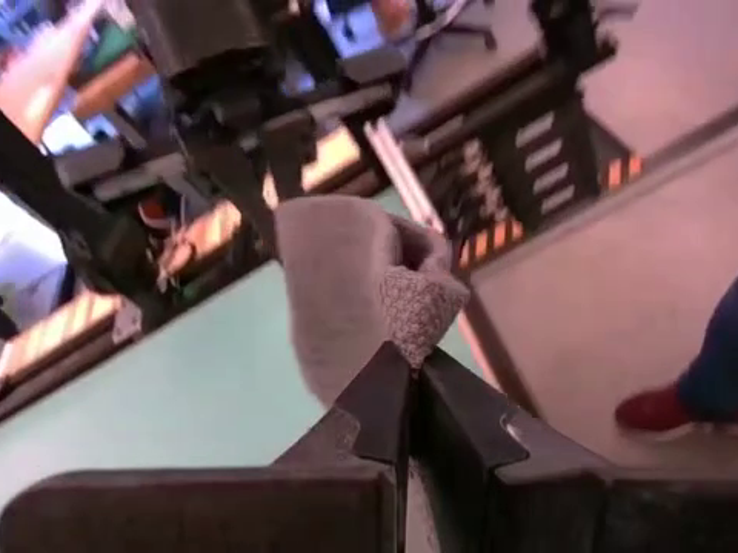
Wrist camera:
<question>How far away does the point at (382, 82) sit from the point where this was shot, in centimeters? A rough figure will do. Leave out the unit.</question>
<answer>25</answer>
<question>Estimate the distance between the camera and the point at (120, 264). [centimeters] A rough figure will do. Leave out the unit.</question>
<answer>59</answer>
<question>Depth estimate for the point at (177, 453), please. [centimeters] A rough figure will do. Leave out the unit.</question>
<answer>53</answer>
